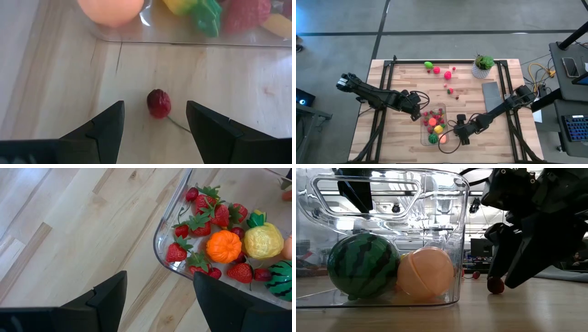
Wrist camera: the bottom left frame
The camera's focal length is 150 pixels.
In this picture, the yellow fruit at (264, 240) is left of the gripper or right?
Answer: right
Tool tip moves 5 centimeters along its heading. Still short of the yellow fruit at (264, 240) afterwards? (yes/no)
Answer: yes
